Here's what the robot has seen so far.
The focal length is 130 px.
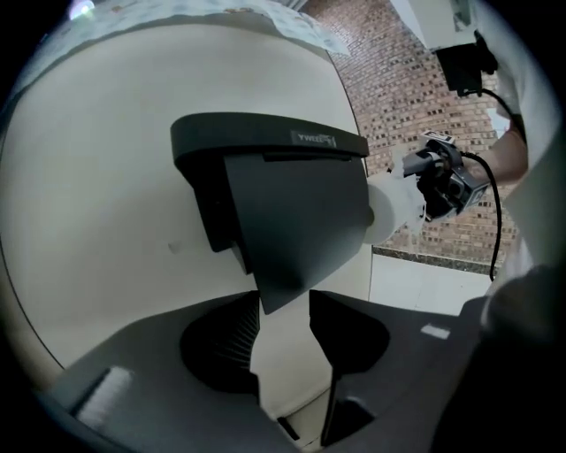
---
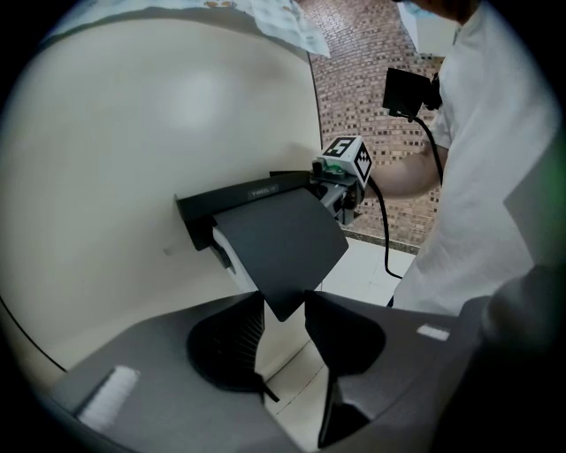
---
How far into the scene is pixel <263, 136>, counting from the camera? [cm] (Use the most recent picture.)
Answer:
23.3
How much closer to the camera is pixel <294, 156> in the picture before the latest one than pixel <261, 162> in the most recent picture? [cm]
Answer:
16.8
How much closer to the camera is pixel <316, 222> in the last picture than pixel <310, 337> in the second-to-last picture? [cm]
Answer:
12.3
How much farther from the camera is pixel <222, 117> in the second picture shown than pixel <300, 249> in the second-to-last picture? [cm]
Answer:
8.8
